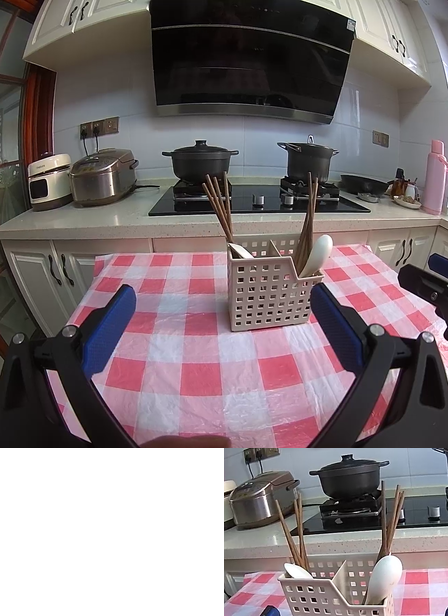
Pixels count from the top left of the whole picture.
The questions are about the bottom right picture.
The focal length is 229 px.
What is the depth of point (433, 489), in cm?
103.3
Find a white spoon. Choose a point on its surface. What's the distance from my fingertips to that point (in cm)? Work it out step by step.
Where the fingertips would meet: pixel (365, 611), depth ≈ 12.9 cm
White spoon: pixel (386, 576), depth ≈ 28.2 cm
Ahead = object depth - fingertip depth = 28.2 - 12.9 = 15.3 cm
Right of the fingertips ≈ 2.8 cm
Down from the fingertips ≈ -0.2 cm
Straight-line distance = sqrt(ahead^2 + right^2 + down^2) = sqrt(15.3^2 + 2.8^2 + (-0.2)^2) = 15.6 cm
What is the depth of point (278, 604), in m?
0.514
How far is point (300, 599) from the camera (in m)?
0.311
